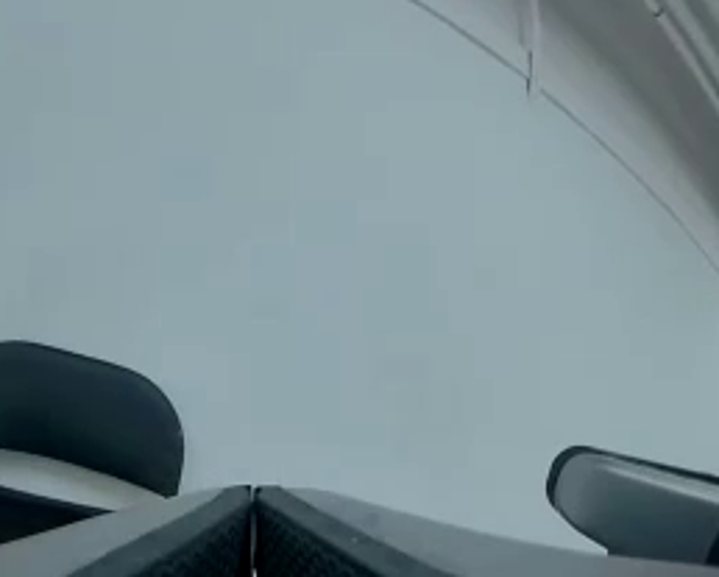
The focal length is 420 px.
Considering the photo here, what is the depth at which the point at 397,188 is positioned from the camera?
1.019 m

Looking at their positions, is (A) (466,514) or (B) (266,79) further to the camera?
(A) (466,514)

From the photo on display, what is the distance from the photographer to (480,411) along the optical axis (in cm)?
112.8

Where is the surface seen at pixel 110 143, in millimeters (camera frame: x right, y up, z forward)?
(-455, 279, 669)

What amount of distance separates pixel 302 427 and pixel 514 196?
906 mm

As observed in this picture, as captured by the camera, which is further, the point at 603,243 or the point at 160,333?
the point at 603,243

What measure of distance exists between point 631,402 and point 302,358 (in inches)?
58.43

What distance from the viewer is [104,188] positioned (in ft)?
2.166

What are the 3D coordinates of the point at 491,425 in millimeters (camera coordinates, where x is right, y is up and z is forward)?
(370, -369, 1149)

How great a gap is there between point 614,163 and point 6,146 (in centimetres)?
205.3

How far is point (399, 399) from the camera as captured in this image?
98.0 cm

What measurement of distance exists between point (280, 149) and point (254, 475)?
2.232ft

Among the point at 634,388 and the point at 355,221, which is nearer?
the point at 355,221

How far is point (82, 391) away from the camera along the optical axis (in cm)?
59.4

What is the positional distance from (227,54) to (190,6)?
0.465ft

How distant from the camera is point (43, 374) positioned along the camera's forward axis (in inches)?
22.09

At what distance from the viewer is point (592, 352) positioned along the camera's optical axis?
1.454 m

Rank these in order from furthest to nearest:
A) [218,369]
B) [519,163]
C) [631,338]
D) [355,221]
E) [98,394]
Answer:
[631,338] → [519,163] → [355,221] → [218,369] → [98,394]

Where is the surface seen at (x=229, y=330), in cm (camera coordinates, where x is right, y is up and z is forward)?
(-24.6, -8.2, 77.6)

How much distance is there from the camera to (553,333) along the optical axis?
1.320m

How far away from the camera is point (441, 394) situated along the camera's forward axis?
1055 millimetres

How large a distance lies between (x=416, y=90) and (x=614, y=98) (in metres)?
1.283

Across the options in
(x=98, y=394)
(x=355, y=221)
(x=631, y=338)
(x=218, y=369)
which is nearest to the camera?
(x=98, y=394)
